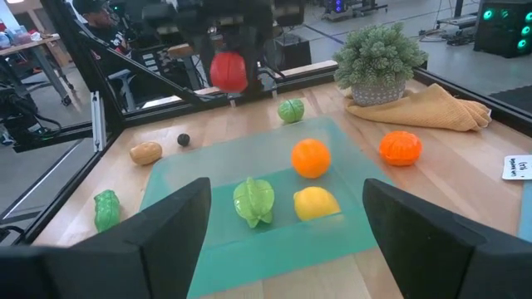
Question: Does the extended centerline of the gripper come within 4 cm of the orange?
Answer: No.

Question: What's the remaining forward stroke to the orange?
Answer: The orange is 23.2 cm ahead.

